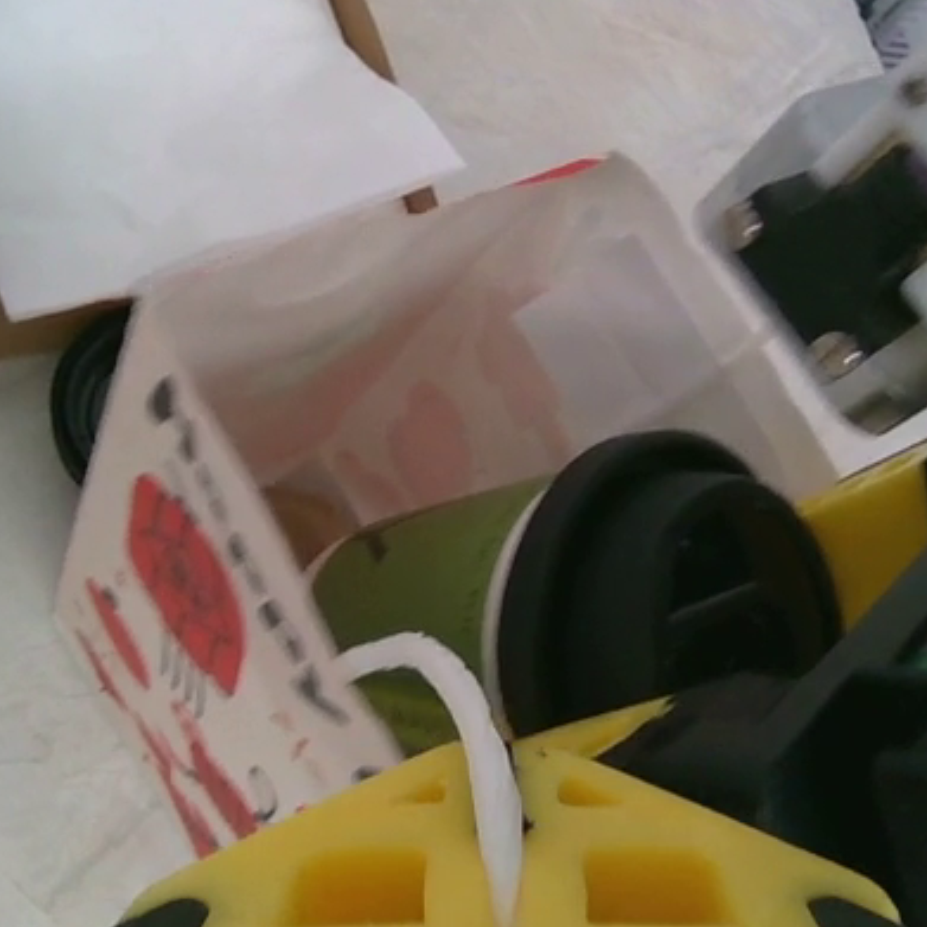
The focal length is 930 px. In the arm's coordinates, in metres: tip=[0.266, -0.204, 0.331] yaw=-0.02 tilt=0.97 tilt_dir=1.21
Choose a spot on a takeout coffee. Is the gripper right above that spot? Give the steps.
Takeout coffee: at (636, 586)
Spot straight below the gripper: (141, 863)
Offset right in the picture ≈ 0.041 m
Offset up in the picture ≈ 0.037 m
Picture right, in the arm's axes = (cos(yaw), sin(yaw)) = (cos(-0.02), sin(-0.02)) = (1.000, -0.020)
Picture up, in the arm's axes = (-sin(yaw), cos(yaw)) = (0.020, 1.000)
Move = offset right * picture right + offset up * picture up = 0.041 * (1.000, -0.020) + 0.037 * (0.020, 1.000) = (0.042, 0.036) m
Goal = tip + move = (0.266, -0.204) + (0.042, 0.036) = (0.308, -0.168) m
Distance to move = sqrt(0.042^2 + 0.036^2) = 0.055 m
Lined up (within 0.02 m)? 0.055 >= 0.02, so no
